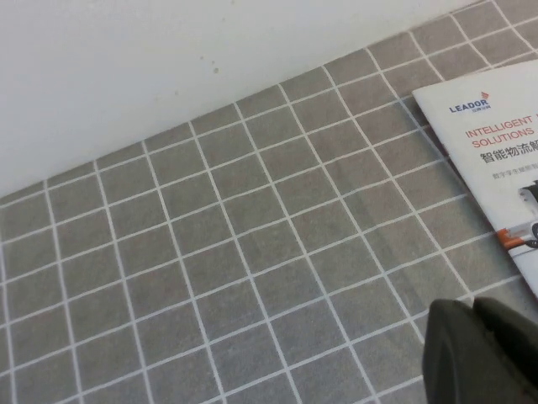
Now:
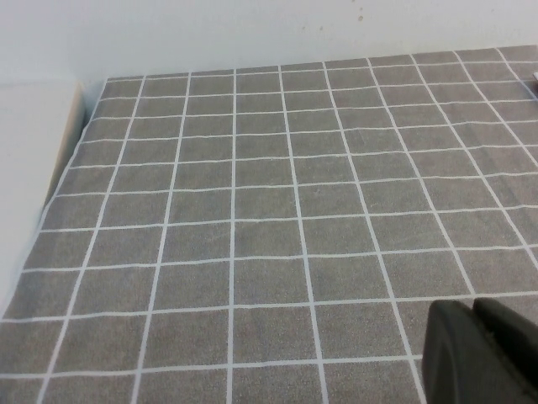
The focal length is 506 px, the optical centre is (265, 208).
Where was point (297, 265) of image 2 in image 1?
out of view
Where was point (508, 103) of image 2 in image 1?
[392, 142]
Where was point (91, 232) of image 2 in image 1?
out of view
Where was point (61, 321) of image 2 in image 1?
out of view
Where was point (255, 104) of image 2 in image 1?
[133, 218]
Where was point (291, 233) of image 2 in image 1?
out of view
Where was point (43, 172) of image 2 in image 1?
out of view
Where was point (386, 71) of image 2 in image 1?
[260, 123]
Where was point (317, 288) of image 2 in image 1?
out of view
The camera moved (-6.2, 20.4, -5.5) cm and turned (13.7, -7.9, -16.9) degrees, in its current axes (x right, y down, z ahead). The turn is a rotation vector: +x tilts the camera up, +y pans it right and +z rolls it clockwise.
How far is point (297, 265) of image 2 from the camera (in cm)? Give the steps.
Match in image 1: out of view, so can't triangulate
Depth by eye ~ 34.8 cm
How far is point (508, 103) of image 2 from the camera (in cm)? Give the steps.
Match in image 1: (392, 142)
Lens distortion: small
With the camera's turn undone = (392, 142) rotated by (-13.7, 7.9, 16.9) degrees = (466, 315)
Shift in y = 315 - 103 = 212 px
Pixels from centre = 315 - 208 = 107 px
Depth = (focal length * move down - pixels from centre * move ahead) / shift = (506 * 20.4 - 107 * (-5.5)) / 212 = (10322.4 - (-588.5)) / 212 = 10910.9 / 212 = 51.5 cm
